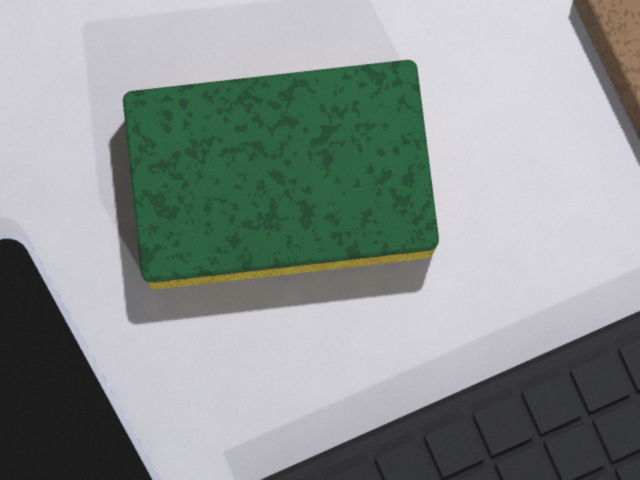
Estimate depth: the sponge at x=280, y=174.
~65.5 centimetres
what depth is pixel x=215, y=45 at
~69.2 centimetres
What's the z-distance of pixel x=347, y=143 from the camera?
~65.7 centimetres
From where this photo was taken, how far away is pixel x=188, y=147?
~65.7 centimetres
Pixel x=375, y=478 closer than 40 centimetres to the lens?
no
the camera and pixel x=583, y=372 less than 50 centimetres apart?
no
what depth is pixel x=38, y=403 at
~66.5 centimetres
